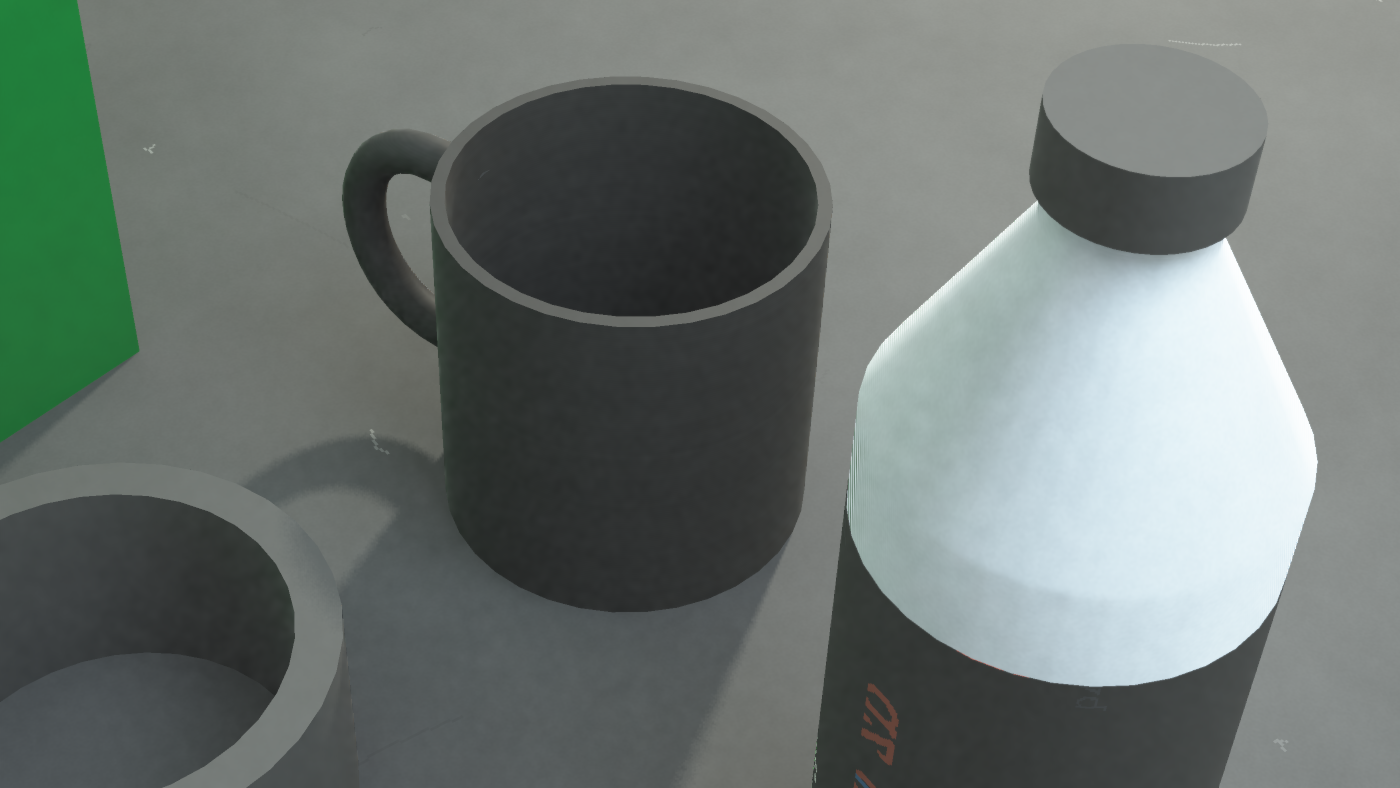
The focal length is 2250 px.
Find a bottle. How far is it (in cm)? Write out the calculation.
Position in the image: (1075, 468)
Edge pixels: (858, 401), (1316, 456)
Size in the image = sqrt((1316 - 858)^2 + (456 - 401)^2) = 461 px
Physical size ≈ 6.8 cm
Depth = focal length * physical size / size in the image = 2250 * 6.8 / 461 = 33.2 cm
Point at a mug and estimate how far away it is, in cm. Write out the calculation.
Position in the image: (606, 404)
Edge pixels: (554, 85), (696, 601)
Size in the image = sqrt((696 - 554)^2 + (601 - 85)^2) = 535 px
Physical size ≈ 11.6 cm
Depth = focal length * physical size / size in the image = 2250 * 11.6 / 535 = 48.8 cm
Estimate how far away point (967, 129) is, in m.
0.623
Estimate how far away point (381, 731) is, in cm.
46.3
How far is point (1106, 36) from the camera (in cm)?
65.9
